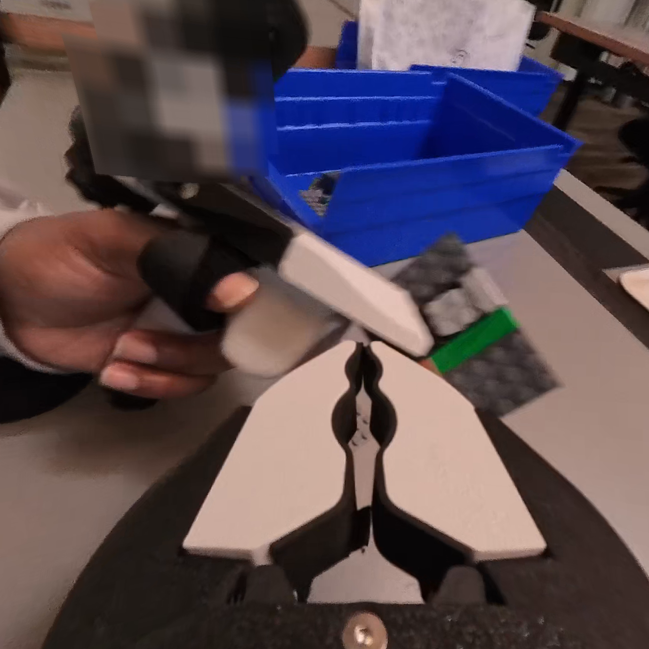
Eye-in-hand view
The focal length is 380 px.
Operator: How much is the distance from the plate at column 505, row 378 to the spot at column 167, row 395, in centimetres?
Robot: approx 14.3 cm
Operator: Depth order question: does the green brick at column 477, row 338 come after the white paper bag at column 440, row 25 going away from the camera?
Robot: no
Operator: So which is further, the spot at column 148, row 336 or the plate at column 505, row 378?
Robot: Looks like the spot at column 148, row 336.
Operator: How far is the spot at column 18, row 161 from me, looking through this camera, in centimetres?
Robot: The depth is 44.3 cm.
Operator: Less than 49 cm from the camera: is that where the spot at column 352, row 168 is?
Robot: yes
